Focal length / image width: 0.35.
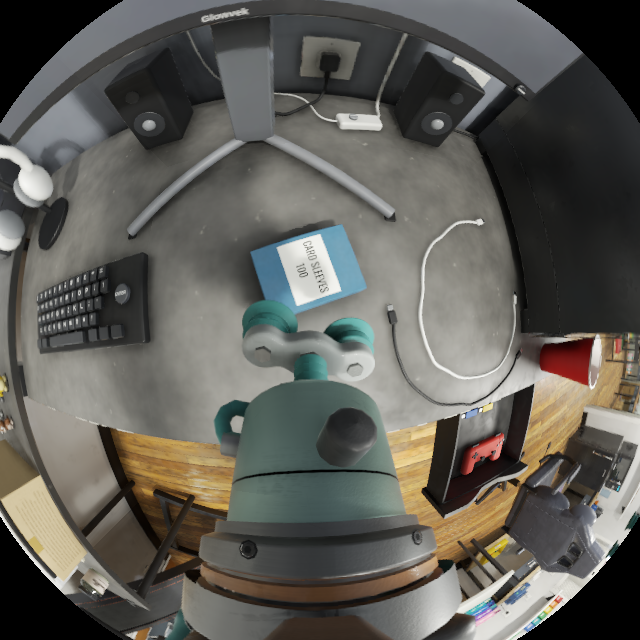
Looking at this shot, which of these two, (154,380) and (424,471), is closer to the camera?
(154,380)

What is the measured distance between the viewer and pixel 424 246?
26.1cm

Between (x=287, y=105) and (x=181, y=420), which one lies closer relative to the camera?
(x=181, y=420)

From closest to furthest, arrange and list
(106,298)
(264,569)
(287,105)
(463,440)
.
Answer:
(264,569) < (106,298) < (287,105) < (463,440)

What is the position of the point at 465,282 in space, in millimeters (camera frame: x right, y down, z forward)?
(203, -52, 267)

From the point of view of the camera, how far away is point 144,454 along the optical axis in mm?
846

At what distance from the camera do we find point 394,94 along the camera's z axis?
253mm

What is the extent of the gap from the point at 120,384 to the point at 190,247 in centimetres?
20.4

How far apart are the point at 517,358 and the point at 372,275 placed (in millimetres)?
297

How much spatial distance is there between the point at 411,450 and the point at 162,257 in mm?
1321

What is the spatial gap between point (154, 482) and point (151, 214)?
1.487 m

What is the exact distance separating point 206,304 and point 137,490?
64.71 inches

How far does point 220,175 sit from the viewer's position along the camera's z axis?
0.761 feet

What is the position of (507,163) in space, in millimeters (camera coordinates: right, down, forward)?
(334, -279, 233)

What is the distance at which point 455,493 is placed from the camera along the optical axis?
35.0cm

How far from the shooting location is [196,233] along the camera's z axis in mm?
227

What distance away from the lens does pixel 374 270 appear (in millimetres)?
251

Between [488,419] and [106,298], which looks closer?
[106,298]

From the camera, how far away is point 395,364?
251 mm

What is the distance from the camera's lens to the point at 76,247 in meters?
0.198

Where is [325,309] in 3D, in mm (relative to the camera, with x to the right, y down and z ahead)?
(6, -11, 243)

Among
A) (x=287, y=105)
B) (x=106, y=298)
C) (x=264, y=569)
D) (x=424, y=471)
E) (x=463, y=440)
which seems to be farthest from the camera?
(x=424, y=471)

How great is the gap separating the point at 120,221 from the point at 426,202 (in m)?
0.439
